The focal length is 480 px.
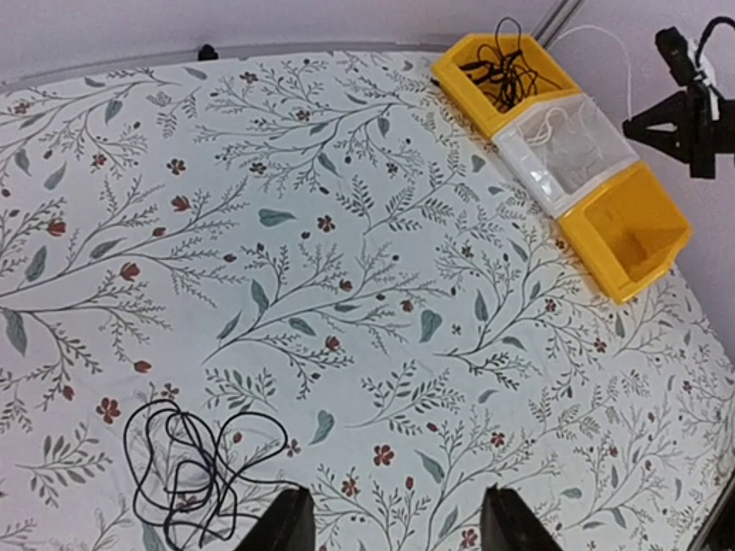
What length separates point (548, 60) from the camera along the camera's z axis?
0.591 m

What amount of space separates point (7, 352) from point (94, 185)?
15.4 cm

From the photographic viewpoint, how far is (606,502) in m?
0.385

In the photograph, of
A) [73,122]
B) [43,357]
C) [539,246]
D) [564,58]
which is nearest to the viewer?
[43,357]

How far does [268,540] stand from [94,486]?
0.859ft

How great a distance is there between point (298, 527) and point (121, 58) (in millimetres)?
522

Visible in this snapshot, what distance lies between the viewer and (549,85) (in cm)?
60.5

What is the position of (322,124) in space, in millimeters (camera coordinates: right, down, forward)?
(-47, -154, 478)

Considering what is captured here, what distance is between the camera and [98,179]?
35.9 cm

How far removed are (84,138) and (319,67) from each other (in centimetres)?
27.5

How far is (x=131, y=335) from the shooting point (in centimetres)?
31.6

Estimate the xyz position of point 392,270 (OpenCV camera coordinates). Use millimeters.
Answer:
(22, -4, 424)

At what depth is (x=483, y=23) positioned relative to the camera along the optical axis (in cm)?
66.9

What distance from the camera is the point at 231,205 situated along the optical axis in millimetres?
396

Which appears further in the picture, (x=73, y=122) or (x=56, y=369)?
(x=73, y=122)

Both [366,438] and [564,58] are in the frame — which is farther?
[564,58]

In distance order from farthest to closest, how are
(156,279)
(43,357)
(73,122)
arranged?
(73,122) > (156,279) > (43,357)

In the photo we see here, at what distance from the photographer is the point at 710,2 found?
0.492m

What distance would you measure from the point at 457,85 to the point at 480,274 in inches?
9.45

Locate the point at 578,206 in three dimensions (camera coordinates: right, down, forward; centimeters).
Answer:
(22.9, -7.5, 49.0)

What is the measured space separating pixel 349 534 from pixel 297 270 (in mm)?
207

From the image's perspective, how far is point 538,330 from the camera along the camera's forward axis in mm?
454

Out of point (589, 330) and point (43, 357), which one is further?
point (589, 330)
